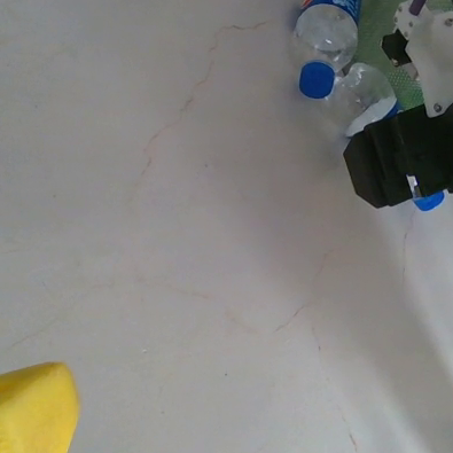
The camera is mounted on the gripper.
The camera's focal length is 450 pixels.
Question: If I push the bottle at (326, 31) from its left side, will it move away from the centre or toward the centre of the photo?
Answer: away from the centre

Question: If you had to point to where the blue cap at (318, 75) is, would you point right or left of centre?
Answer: right

